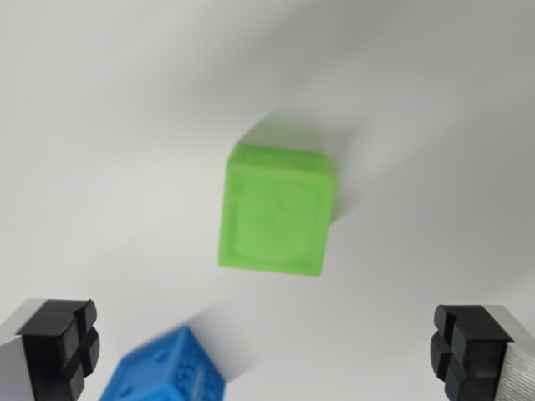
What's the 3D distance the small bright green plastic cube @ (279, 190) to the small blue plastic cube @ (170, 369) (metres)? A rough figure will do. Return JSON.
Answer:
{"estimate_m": 0.13}
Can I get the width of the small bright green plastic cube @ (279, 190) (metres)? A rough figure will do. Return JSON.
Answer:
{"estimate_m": 0.05}
